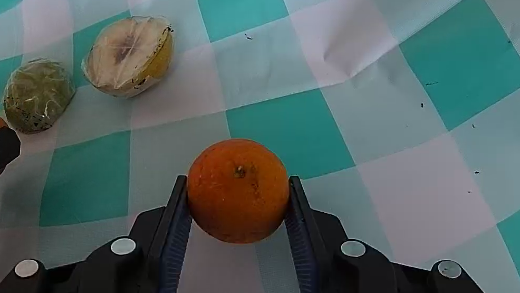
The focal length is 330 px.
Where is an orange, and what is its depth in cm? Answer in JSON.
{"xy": [236, 179], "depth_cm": 9.9}
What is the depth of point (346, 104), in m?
0.175
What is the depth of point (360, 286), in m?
0.062
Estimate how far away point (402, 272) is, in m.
0.071
